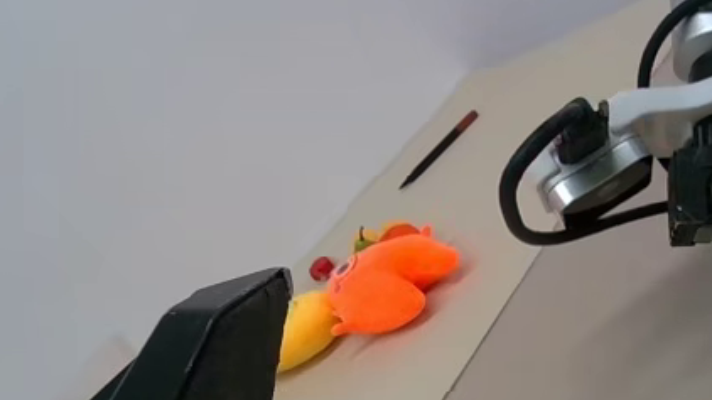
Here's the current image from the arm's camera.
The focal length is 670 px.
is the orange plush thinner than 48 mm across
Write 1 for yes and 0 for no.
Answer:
0
